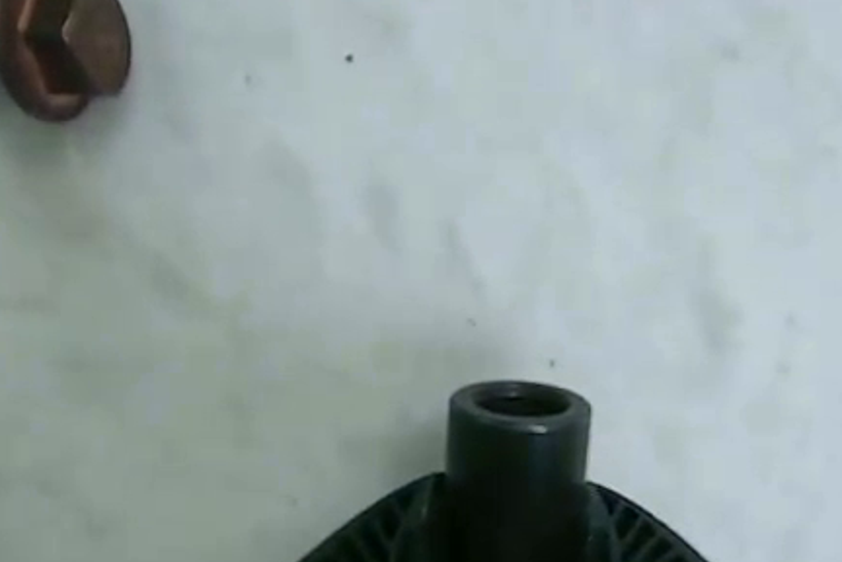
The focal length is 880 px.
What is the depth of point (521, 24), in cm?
12.7
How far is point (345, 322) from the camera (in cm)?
13.2
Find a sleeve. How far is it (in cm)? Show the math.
Pixel: (513, 543)
Edges: (441, 525), (589, 525)
Apparent size = 589 - 441 = 148 px
Physical size ≈ 2.0 cm
Distance = focal length * physical size / apparent size = 880 * 2.0 / 148 = 11.9 cm
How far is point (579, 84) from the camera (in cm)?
12.8
